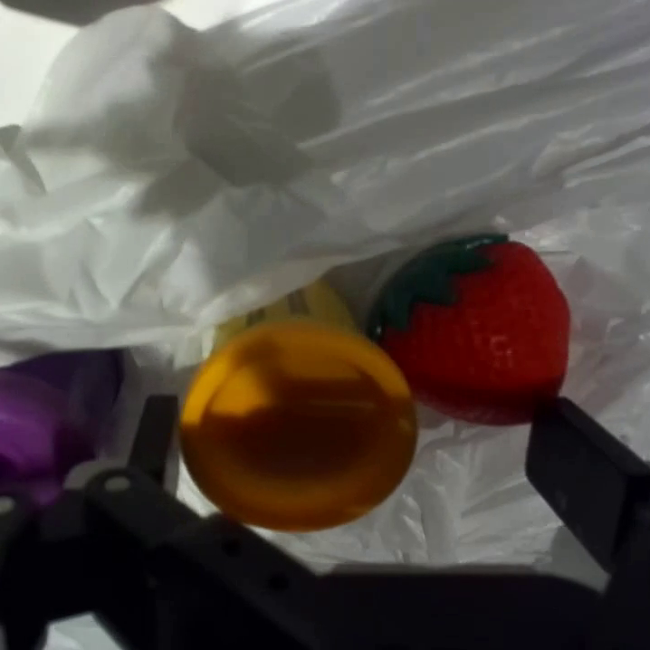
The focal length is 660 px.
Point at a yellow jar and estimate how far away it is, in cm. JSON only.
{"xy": [298, 422], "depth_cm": 14.4}
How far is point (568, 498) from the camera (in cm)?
14.3
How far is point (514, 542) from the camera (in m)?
0.22
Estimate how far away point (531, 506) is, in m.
0.21
